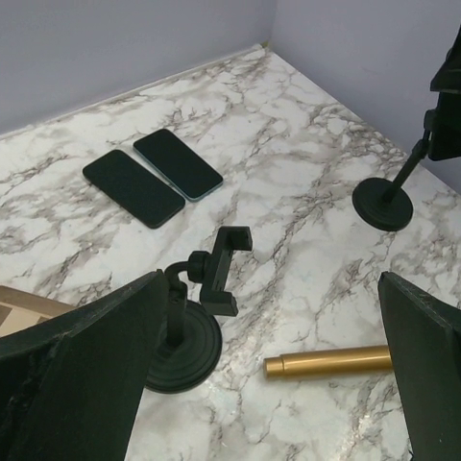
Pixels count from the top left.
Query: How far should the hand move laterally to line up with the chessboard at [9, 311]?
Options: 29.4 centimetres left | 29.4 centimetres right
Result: 29.4 centimetres left
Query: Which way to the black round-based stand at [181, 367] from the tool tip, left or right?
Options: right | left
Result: left
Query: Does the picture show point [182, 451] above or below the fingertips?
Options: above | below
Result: below
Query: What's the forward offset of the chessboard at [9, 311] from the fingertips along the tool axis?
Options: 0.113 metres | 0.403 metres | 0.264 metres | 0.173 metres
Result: 0.113 metres
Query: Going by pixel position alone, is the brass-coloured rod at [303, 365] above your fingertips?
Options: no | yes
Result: no
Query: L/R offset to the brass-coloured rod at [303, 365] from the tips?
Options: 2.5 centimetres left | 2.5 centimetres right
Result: 2.5 centimetres right
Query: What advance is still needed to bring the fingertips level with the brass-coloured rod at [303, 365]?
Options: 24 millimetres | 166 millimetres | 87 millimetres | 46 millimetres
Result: 87 millimetres
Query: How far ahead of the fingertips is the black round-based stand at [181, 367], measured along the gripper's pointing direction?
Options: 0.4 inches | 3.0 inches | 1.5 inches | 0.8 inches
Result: 3.0 inches
